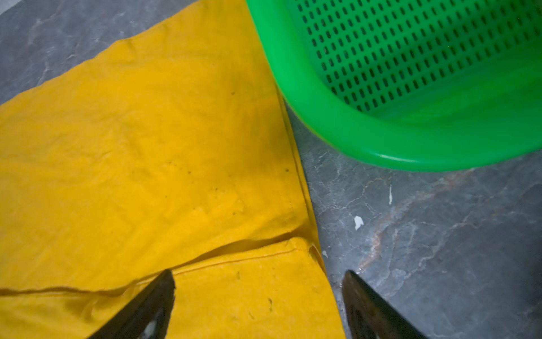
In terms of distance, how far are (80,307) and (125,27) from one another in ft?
0.972

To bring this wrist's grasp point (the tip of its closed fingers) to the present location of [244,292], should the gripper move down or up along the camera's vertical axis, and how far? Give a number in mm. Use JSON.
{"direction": "down", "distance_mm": 55}

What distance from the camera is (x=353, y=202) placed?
164 mm

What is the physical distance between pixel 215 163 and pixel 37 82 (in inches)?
10.38

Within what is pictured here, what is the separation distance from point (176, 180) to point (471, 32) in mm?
282

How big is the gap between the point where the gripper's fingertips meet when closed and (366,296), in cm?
4.5

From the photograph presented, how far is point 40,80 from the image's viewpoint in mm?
241

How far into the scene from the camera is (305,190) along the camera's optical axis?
0.171 metres

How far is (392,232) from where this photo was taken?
0.157 m

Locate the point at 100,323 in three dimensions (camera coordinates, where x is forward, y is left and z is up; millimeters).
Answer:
(197, 170, -149)

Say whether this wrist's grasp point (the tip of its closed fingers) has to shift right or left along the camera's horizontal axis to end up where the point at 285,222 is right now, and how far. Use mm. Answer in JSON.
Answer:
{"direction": "right", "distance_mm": 19}

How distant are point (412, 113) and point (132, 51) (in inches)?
11.37

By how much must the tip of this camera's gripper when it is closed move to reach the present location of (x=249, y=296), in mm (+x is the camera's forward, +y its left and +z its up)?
(79, 13, -58)

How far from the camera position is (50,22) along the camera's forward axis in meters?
0.243

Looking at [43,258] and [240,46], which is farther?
[43,258]

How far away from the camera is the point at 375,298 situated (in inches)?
2.84

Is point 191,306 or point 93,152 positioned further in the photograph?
point 93,152

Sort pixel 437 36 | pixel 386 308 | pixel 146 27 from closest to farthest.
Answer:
pixel 386 308 < pixel 437 36 < pixel 146 27

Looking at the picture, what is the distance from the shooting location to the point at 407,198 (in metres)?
0.156

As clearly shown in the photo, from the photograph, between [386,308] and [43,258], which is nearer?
[386,308]

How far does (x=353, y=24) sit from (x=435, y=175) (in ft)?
0.449

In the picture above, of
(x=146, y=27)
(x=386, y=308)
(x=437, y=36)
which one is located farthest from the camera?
(x=146, y=27)

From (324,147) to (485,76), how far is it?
0.130 meters

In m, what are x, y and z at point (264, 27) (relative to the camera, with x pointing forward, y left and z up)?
(0.088, -0.001, 0.061)

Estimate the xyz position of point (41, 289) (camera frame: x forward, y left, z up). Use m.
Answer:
(0.221, 0.258, -0.131)

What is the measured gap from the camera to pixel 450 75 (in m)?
0.151

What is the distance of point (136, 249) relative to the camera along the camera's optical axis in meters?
0.200
